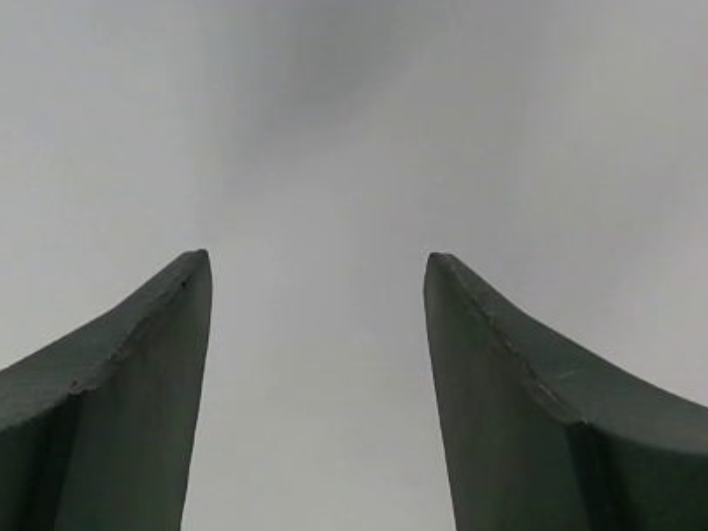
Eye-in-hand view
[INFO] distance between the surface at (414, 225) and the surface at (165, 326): 15 cm
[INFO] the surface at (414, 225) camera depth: 24 cm
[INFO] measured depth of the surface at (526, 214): 24 cm
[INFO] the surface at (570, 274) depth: 26 cm
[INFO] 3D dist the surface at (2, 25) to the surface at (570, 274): 21 cm
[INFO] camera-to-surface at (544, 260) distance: 25 cm
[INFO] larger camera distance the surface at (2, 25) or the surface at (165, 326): the surface at (2, 25)
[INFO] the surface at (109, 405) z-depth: 8 cm
